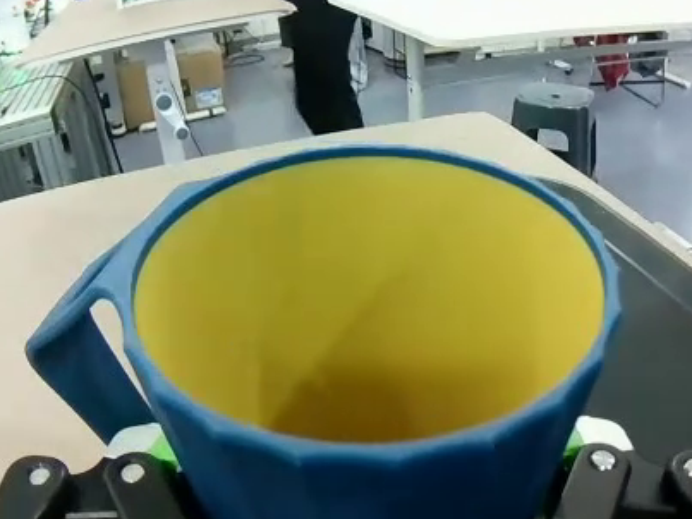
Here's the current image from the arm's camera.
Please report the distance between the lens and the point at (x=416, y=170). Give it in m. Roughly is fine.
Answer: 0.12 meters.
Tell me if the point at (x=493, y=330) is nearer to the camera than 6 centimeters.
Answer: No.
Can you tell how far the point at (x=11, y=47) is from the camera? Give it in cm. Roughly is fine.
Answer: 192 centimeters.
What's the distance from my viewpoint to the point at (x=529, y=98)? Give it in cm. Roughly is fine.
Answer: 200 centimeters.
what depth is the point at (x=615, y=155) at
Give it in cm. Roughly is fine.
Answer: 238 centimeters.
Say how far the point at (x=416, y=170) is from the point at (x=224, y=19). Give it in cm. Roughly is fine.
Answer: 120 centimeters.
